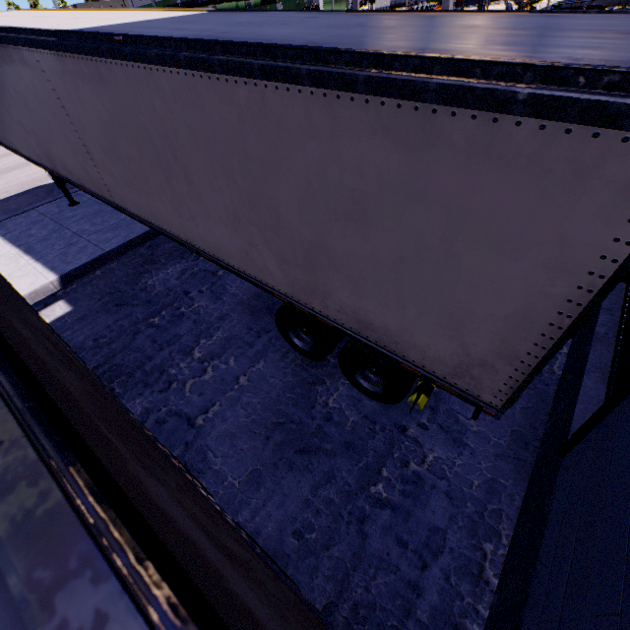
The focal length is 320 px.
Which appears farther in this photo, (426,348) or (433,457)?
(433,457)

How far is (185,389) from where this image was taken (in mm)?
5062

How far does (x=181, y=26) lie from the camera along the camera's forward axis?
3.87 m

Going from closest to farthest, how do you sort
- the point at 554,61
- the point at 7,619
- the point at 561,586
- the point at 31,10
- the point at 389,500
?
the point at 7,619
the point at 554,61
the point at 561,586
the point at 389,500
the point at 31,10

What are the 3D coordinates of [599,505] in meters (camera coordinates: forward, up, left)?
(1.82, -1.10, -1.65)

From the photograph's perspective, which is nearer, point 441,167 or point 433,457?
point 441,167

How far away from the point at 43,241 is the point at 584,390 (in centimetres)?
1091

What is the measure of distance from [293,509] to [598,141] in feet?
14.0

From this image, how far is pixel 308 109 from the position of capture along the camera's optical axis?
2.47 m

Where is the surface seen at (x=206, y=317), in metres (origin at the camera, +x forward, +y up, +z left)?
(6.16, -0.05, 2.13)

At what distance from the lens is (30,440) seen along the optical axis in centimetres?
34

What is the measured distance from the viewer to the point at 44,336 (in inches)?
87.0

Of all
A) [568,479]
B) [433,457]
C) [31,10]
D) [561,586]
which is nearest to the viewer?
[561,586]

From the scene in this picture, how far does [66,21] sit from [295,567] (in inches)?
352

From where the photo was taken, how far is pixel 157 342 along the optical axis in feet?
19.0

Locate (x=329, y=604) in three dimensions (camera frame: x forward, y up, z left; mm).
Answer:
(3203, -2948, -145)

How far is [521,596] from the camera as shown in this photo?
232cm

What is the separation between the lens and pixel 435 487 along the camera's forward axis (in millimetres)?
3873

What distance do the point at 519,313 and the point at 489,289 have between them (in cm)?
28

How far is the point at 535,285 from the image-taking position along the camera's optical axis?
2.20 metres

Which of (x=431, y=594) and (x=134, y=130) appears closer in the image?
(x=431, y=594)

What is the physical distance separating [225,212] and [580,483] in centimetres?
436

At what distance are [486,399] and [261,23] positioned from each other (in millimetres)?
4919
